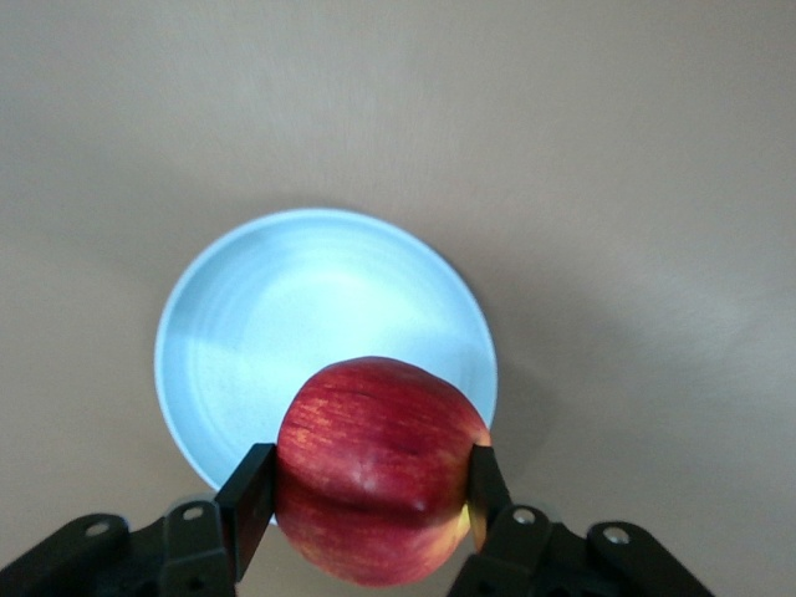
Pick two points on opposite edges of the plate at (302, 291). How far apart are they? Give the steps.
Physical size ≈ 19.1 cm
Edges: (154, 372), (473, 297)
Apparent size = √((473 - 154)² + (372 - 297)²) = 328 px
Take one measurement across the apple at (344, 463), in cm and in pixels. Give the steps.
Physical size ≈ 5.7 cm
Edges: (277, 446), (465, 495)
Apparent size = √((465 - 277)² + (495 - 446)²) = 194 px
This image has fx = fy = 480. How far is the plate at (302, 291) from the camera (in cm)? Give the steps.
Distance = focal length × physical size / apparent size = 480 × 19.1 / 328 = 28.0 cm
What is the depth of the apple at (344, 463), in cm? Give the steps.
Distance = focal length × physical size / apparent size = 480 × 5.7 / 194 = 14.1 cm
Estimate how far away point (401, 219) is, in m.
0.285
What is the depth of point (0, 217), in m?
0.298
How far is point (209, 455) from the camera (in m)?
0.302
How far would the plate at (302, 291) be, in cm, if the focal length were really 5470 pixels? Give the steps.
Distance = focal length × physical size / apparent size = 5470 × 19.1 / 328 = 318.5 cm
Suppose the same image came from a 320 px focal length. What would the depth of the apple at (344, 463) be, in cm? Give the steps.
Distance = focal length × physical size / apparent size = 320 × 5.7 / 194 = 9.4 cm
